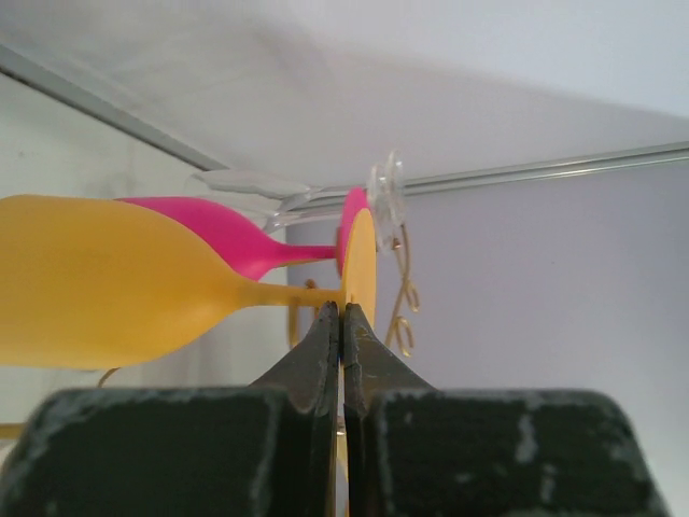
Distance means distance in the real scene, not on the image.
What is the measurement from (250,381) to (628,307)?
72.9cm

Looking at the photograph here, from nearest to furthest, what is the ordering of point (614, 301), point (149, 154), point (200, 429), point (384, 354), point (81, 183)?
point (200, 429), point (384, 354), point (81, 183), point (149, 154), point (614, 301)

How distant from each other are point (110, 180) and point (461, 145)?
0.55 m

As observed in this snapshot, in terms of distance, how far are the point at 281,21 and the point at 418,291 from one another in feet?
2.09

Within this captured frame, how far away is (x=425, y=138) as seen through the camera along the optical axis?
27.23 inches

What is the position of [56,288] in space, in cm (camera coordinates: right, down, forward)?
(-9.2, 0.9, 13.1)

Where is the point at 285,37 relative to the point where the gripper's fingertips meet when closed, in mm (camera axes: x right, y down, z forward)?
(-59, -238, 263)

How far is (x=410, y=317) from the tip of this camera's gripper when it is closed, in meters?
0.78

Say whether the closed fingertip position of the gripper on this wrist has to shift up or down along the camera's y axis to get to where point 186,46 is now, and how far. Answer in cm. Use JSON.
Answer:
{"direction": "up", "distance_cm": 23.4}

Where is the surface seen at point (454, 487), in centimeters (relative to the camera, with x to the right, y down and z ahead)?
(0.8, 1.6, 3.0)

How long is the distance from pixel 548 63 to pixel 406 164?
14.20 inches

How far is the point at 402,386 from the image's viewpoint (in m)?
0.08

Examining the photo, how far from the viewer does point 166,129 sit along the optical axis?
604mm

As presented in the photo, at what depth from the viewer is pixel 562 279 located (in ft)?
2.74

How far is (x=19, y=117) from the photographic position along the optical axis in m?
0.40

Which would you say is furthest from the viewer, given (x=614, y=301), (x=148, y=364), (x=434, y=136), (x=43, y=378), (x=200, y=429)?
(x=614, y=301)

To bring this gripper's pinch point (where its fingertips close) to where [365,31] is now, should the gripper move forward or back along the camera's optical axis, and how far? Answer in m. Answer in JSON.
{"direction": "forward", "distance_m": 0.261}

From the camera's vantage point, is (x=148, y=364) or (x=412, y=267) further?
(x=412, y=267)

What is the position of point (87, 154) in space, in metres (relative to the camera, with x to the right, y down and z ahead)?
(-0.294, -0.119, 0.469)

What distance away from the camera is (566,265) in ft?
2.74

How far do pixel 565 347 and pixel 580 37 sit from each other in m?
0.59

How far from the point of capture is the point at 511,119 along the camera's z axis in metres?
0.63

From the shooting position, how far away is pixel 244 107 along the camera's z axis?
55.4 centimetres

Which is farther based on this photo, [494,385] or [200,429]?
[494,385]

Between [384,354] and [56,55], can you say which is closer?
[384,354]

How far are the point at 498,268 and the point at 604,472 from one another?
89.2 cm

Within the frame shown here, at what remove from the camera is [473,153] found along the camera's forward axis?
2.550ft
